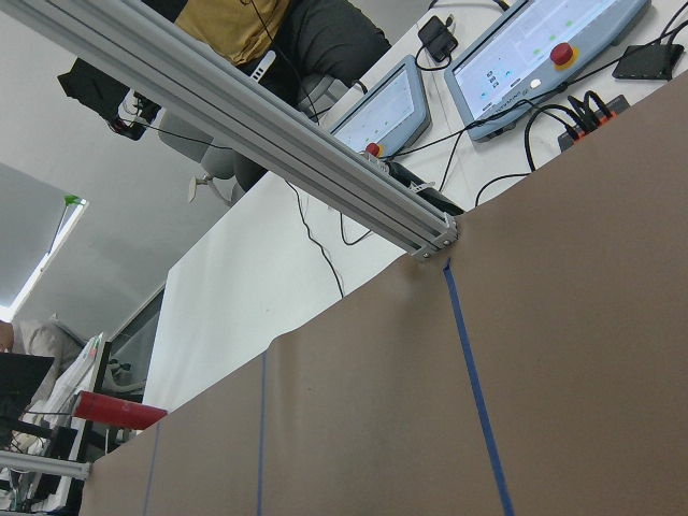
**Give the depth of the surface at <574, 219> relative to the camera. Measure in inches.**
20.2 inches

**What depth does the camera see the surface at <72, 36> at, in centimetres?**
39.6 centimetres

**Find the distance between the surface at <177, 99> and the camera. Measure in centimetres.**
44.3 centimetres

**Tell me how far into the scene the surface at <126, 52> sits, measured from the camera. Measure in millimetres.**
407 millimetres

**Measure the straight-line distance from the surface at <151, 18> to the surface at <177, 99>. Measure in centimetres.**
6.8 centimetres

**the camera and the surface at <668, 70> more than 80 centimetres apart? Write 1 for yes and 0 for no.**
0

